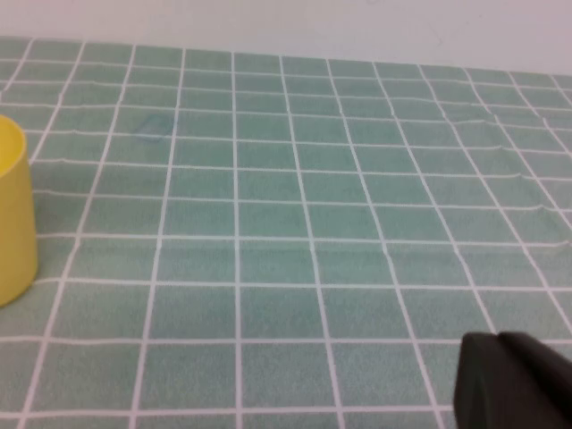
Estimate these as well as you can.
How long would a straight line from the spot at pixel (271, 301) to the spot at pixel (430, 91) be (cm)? 33.3
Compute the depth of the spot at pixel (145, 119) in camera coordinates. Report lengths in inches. 17.7
